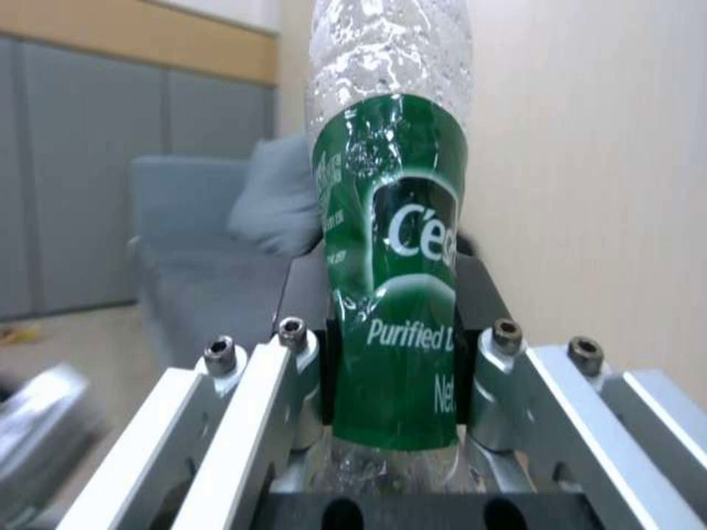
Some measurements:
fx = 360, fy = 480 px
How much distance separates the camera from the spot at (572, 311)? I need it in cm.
83.7
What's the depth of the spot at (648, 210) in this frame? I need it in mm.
711
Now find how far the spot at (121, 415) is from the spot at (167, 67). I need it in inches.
48.5
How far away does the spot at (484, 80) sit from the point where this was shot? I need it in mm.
979
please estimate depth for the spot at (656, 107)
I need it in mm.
691
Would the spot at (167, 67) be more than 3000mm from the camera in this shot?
No
